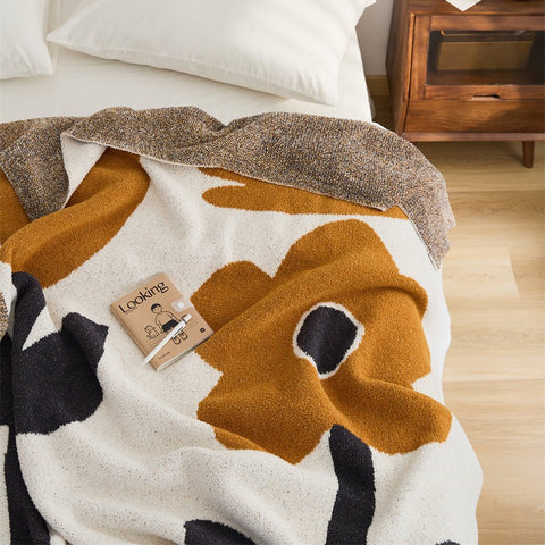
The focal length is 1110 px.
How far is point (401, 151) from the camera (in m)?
2.886
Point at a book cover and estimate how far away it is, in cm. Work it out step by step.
Pixel: (160, 320)
Edges: (128, 293), (193, 348)
Size in the image = √((193 - 128)² + (348 - 293)²) = 85 px
Real size ≈ 19.5 cm
Depth = focal length × real size / size in the image = 1110 × 19.5 / 85 = 254.6 cm
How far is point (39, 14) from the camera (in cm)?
317.5
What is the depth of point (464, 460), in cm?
238.9
